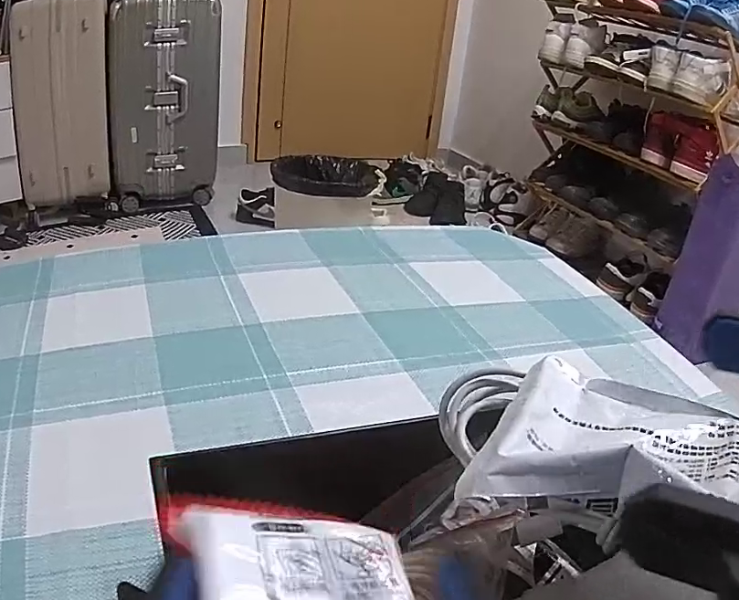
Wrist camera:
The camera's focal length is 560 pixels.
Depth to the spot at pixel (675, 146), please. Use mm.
1301 mm

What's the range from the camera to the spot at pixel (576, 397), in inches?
6.1 in

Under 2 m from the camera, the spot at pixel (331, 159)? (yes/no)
yes

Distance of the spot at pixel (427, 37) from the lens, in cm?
239.3 cm

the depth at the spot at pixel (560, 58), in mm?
1549 mm

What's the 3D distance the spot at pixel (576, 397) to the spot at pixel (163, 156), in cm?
176.1 cm

